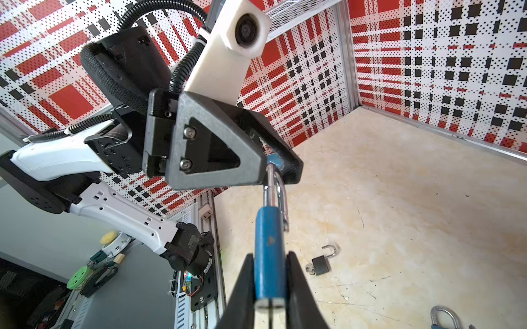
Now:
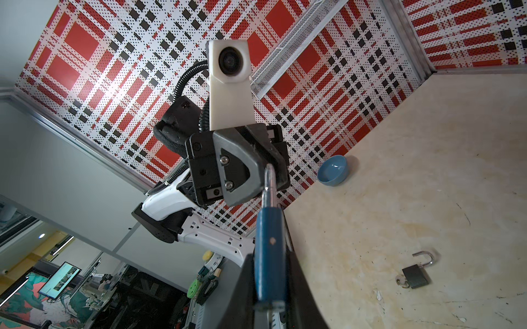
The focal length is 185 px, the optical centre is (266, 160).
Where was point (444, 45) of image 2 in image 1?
[371, 86]
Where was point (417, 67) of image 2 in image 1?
[350, 97]
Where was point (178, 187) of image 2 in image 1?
[87, 141]
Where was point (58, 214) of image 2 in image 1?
out of view
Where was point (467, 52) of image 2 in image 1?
[383, 97]
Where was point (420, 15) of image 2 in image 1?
[362, 55]
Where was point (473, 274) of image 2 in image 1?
[359, 264]
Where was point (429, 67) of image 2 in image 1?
[358, 100]
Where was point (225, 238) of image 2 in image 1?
[141, 217]
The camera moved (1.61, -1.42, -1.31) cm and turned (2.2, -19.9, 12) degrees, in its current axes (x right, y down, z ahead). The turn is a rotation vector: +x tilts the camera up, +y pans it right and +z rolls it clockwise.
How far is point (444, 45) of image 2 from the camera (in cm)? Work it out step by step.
Same point in image 1: (371, 86)
Lens distortion: small, but non-square pixels can throw off triangulation
Depth by eye ~ 57.4 cm
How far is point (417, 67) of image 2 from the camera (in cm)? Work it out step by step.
Same point in image 1: (350, 97)
Lens distortion: small
Corrected for the turn = (350, 97) rotated by (-2.2, 19.9, -12) degrees = (423, 63)
Parallax in x = 423 - 417 = 6 px, too small to triangulate
Depth by eye ~ 67.1 cm
